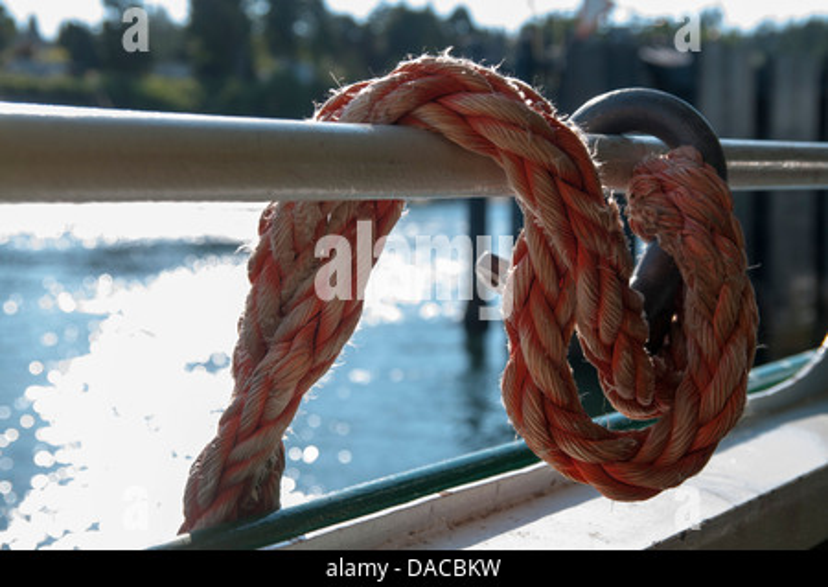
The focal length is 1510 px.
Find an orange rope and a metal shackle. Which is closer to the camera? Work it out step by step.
Orange rope: pixel (540, 300), depth ≈ 93.8 cm
Metal shackle: pixel (674, 137), depth ≈ 104.1 cm
Depths: 93.8 < 104.1
Answer: orange rope
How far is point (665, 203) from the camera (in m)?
0.995
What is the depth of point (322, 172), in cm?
85.3
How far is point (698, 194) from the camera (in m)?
0.985
